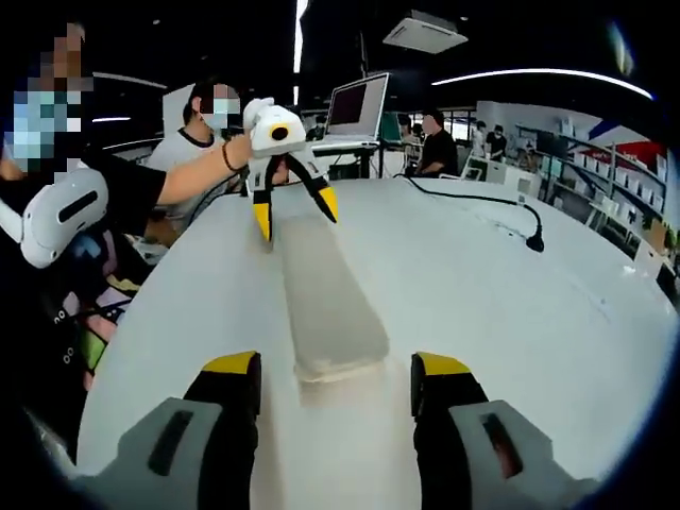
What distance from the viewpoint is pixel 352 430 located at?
9.6 cm

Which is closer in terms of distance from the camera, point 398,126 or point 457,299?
point 457,299

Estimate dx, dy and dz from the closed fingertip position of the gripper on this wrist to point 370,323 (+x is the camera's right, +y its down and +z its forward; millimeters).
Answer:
(15, 0, 44)

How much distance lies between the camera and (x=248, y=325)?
17.0cm

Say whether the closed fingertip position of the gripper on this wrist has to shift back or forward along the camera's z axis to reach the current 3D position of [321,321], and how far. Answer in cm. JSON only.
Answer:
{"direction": "forward", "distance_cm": 4.7}

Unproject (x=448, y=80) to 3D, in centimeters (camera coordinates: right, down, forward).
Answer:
(242.9, -377.7, 331.3)

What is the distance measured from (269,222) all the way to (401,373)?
0.221 metres

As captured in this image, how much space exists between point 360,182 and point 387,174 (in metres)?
1.411

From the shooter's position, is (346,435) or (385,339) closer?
(346,435)

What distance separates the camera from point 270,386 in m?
0.122

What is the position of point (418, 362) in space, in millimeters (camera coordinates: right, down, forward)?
(40, 54, 97)

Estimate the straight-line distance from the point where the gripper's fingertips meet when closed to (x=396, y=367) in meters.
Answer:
0.036

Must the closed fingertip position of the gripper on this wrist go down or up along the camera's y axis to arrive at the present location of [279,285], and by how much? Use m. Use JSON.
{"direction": "up", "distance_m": 0.024}

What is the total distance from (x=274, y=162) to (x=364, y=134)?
1.459 ft

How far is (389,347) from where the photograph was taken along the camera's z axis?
0.489 feet

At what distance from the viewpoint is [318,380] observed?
0.419 ft

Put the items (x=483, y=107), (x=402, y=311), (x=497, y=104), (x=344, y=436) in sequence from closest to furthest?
(x=344, y=436) → (x=402, y=311) → (x=497, y=104) → (x=483, y=107)

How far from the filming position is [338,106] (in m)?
0.748

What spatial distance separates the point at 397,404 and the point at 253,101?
0.372 metres

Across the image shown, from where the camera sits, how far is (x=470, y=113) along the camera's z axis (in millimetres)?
4198

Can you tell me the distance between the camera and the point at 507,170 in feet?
7.524

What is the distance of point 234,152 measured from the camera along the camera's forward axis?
34.5 cm

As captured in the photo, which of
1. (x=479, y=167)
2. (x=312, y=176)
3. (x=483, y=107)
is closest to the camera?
(x=312, y=176)

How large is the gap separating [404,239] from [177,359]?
296 mm

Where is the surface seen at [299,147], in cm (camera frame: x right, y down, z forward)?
(-5.5, -15.7, 29.9)

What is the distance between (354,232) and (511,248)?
0.254 meters
